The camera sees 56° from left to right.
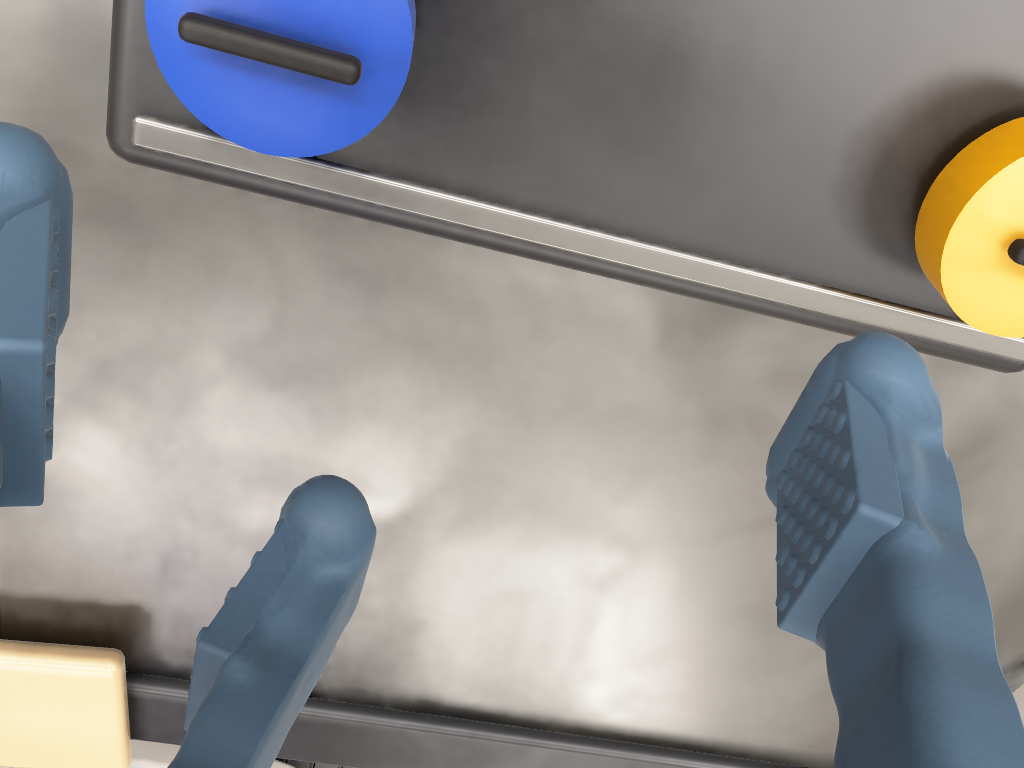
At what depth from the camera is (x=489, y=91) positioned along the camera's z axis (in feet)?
0.735

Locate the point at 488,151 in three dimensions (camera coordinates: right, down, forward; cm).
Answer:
(-0.6, -5.6, 23.3)

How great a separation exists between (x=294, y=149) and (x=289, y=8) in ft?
0.099

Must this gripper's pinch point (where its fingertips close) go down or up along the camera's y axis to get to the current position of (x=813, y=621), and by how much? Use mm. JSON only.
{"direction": "down", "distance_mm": 38}

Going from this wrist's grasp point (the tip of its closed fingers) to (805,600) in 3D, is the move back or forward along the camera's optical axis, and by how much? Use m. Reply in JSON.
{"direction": "back", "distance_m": 0.020}

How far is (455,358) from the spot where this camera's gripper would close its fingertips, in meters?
0.149

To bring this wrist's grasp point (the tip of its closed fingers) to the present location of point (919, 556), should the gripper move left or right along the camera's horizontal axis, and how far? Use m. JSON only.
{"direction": "right", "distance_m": 0.052}

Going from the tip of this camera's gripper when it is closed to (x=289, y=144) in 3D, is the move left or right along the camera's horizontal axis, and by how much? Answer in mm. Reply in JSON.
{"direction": "left", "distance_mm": 39}

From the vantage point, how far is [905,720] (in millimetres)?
88

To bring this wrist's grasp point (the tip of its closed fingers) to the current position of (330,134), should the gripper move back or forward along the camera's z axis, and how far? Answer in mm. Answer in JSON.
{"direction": "forward", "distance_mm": 66}

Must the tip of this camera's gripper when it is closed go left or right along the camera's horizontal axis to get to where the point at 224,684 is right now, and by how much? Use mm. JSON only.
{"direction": "left", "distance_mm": 33}

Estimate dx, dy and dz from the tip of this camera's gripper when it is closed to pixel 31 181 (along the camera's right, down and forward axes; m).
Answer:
(-0.046, -0.014, -0.027)

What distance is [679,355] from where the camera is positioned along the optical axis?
0.940 feet

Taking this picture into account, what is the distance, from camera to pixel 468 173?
236mm

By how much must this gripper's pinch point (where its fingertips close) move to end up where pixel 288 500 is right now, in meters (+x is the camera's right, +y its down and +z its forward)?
(-0.030, 0.028, 0.026)

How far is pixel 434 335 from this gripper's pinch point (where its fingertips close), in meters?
0.144

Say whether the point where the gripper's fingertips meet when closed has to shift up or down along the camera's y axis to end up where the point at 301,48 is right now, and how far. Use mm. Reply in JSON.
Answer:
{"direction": "up", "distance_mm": 54}

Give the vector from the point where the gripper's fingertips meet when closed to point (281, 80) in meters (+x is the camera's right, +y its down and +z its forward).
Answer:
(-0.038, -0.051, 0.055)

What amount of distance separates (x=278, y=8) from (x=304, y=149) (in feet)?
0.099

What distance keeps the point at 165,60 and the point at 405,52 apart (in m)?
0.048
